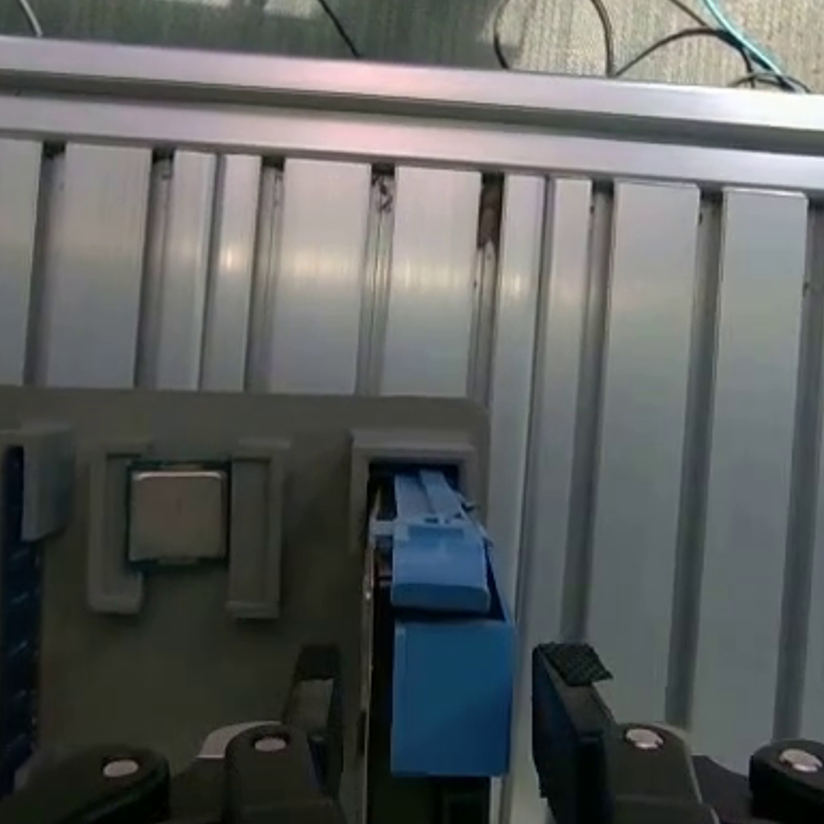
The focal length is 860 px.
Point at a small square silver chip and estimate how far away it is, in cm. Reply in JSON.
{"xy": [177, 516], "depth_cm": 28.6}
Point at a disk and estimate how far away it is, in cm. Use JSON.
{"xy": [447, 653], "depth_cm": 14.5}
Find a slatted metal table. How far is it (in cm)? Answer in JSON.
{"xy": [777, 475], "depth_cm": 30.8}
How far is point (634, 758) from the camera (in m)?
0.108
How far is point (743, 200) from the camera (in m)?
0.310
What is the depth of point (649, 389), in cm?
30.8
